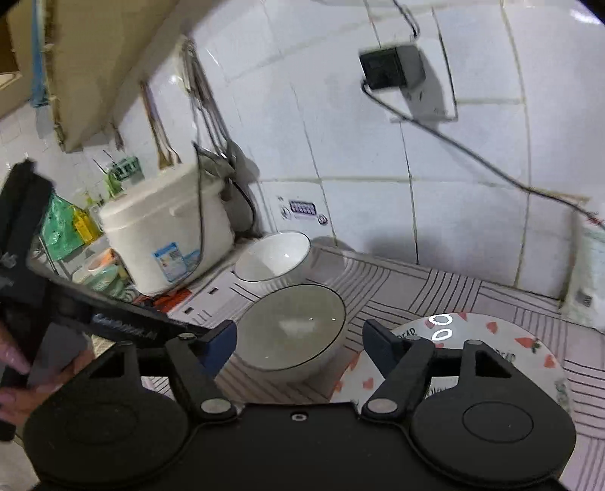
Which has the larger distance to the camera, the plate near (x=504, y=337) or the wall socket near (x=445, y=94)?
The wall socket.
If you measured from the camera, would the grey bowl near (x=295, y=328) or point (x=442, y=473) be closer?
Point (x=442, y=473).
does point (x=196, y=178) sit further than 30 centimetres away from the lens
Yes.
